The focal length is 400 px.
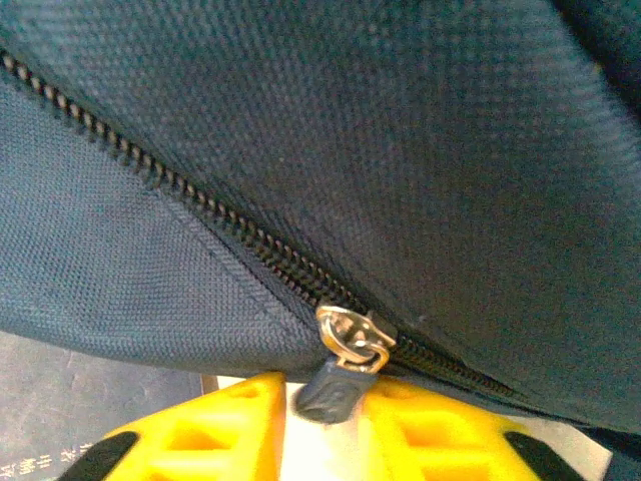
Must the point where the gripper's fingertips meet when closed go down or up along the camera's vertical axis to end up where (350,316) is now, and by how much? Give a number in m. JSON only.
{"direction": "up", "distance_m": 0.022}

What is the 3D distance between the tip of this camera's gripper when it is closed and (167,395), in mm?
105

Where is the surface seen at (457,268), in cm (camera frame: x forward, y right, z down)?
(7.0, 2.4, 0.4)

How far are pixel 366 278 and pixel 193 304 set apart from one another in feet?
0.109

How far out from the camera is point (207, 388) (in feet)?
0.562

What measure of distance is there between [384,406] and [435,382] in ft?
0.073

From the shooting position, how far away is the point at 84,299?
76mm

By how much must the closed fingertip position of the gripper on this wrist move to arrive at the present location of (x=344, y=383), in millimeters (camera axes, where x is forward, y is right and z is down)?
(-15, 4, -8)

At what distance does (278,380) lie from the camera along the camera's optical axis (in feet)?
0.283

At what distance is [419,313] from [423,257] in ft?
0.045

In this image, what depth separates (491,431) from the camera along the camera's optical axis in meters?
0.065

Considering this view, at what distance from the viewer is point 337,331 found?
74 mm

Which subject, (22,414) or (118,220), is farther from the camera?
(22,414)

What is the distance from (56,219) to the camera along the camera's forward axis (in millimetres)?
77

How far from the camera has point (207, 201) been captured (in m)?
0.066

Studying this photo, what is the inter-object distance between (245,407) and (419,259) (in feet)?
0.137

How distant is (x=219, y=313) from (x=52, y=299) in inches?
1.28

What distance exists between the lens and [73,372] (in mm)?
165

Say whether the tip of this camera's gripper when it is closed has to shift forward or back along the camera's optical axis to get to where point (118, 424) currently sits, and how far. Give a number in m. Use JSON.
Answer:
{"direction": "forward", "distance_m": 0.067}

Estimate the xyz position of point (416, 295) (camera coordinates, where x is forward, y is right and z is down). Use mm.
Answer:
(74, 18, 9)

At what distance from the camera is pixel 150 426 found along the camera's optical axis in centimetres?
6.6

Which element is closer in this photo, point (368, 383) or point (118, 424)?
point (368, 383)

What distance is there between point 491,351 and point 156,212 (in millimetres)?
72

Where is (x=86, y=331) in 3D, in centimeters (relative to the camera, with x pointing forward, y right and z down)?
(7.6, -4.5, 1.7)

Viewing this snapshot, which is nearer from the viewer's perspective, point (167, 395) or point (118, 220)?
point (118, 220)
